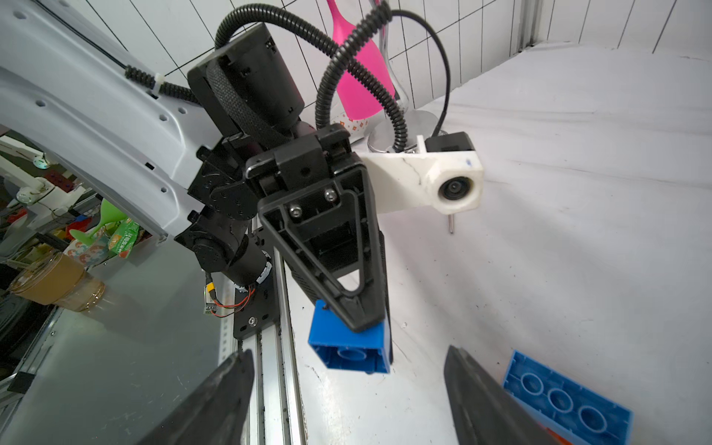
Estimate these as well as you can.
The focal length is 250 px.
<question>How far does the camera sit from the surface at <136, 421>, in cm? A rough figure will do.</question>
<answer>32 centimeters</answer>
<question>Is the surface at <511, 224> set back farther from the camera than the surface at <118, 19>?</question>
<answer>no</answer>
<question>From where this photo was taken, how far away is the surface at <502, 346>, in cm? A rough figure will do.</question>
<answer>24 centimeters</answer>
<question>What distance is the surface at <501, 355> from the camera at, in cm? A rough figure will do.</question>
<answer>24 centimeters</answer>
